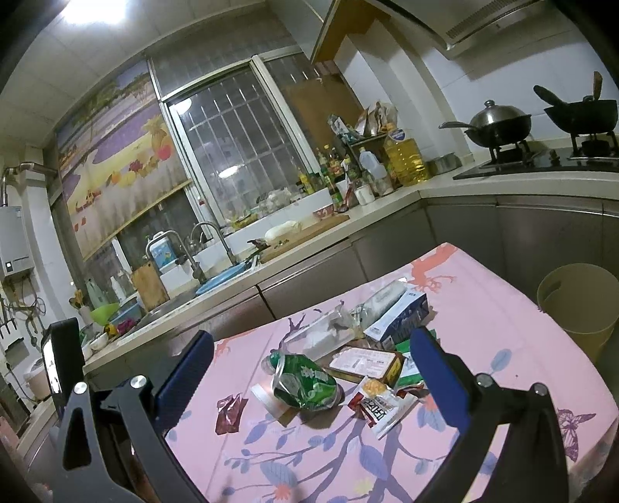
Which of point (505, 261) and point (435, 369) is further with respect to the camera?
point (505, 261)

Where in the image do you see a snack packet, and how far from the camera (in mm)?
[381, 408], 251 mm

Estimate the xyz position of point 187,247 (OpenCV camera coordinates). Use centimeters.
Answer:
(-67.1, -9.4, 115.3)

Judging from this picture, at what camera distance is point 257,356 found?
21.31 inches

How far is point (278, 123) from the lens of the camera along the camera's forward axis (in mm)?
1455

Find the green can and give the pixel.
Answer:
(306, 381)

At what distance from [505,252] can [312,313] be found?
65.0 cm

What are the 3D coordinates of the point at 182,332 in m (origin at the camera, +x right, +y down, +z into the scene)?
(-0.511, 0.268, 0.813)

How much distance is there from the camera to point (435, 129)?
3.449ft

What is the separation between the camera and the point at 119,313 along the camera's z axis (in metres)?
0.999

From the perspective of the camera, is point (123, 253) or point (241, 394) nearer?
point (241, 394)

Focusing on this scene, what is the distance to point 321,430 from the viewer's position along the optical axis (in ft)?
0.921

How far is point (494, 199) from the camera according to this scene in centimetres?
55.0

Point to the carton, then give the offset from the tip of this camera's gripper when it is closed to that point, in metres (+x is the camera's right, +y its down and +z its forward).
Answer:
[402,315], offset (0.147, 0.046, 0.233)

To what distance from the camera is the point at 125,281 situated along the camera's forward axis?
1230mm

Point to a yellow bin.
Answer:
[577, 302]

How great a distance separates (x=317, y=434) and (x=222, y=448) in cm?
18.4

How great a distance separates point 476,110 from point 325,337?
127.4 cm

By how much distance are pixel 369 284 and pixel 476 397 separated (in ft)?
1.867

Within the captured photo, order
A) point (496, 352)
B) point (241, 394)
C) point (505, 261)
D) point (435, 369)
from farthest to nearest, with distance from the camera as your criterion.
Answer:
point (505, 261), point (241, 394), point (496, 352), point (435, 369)

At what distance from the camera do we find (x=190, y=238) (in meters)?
1.185
